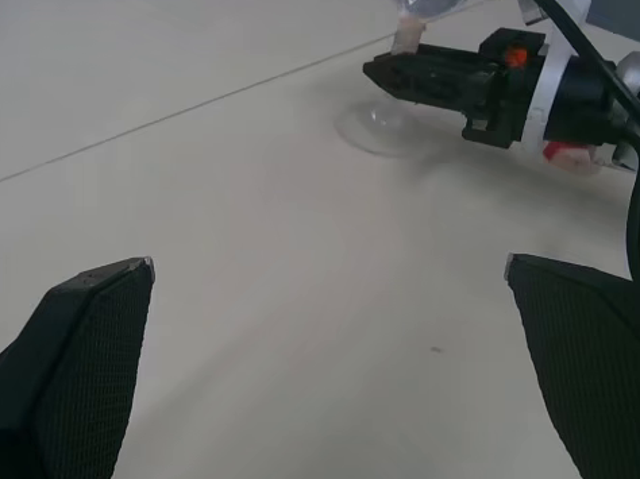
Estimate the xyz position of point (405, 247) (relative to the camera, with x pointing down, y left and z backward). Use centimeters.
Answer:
(0.4, -4.5, -28.3)

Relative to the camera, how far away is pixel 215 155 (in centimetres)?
32.0

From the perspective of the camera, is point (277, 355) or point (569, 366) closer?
point (569, 366)

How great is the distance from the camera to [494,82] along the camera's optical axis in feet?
0.95

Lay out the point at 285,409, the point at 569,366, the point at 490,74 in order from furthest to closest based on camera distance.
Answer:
1. the point at 490,74
2. the point at 285,409
3. the point at 569,366

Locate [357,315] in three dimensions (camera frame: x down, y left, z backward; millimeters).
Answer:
(34, -17, -243)

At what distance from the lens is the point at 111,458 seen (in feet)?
0.26

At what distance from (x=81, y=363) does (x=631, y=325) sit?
0.232 ft

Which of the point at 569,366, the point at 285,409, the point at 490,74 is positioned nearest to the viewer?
the point at 569,366

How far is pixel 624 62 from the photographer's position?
0.27 metres

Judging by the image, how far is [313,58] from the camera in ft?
1.45

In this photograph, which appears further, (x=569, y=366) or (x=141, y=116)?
(x=141, y=116)

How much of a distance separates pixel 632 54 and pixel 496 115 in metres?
0.07

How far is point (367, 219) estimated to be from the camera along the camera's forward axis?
11.66 inches

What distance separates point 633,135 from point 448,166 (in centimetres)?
10.7

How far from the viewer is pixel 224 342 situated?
0.727 ft

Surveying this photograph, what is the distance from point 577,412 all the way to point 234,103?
325mm

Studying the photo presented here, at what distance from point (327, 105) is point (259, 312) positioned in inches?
7.83

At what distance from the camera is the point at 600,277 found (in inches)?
3.20

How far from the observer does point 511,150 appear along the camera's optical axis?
0.37 meters

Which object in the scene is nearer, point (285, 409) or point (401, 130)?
point (285, 409)

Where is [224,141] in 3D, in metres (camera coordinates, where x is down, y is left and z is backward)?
(-0.062, 0.058, -0.332)

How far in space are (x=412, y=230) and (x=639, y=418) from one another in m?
0.23
